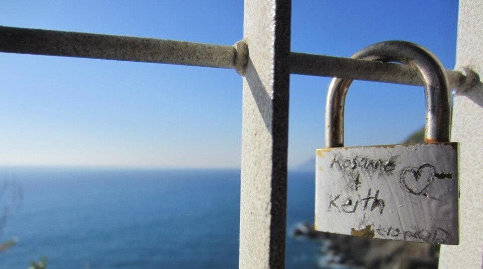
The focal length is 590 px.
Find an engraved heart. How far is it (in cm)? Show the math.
Position in the image: (417, 176)
Endpoints: (401, 185), (434, 171)
Apparent size = √((434 - 401)² + (185 - 171)²) = 36 px
Physical size ≈ 1.2 cm
Depth = focal length · physical size / apparent size = 590 · 1.2 / 36 = 19.7 cm
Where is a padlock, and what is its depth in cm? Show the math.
Position in the image: (391, 169)
Endpoints: (381, 237), (409, 42)
Apparent size = √((409 - 381)² + (237 - 42)²) = 197 px
Physical size ≈ 7.3 cm
Depth = focal length · physical size / apparent size = 590 · 7.3 / 197 = 21.9 cm
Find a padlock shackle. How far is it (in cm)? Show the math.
Position in the image: (413, 62)
Endpoints: (326, 103), (447, 80)
Apparent size = √((447 - 326)² + (103 - 80)²) = 123 px
Physical size ≈ 4.7 cm
Depth = focal length · physical size / apparent size = 590 · 4.7 / 123 = 22.5 cm
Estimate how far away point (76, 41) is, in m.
0.173
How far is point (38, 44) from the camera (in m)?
0.170
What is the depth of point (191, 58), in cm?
18.6
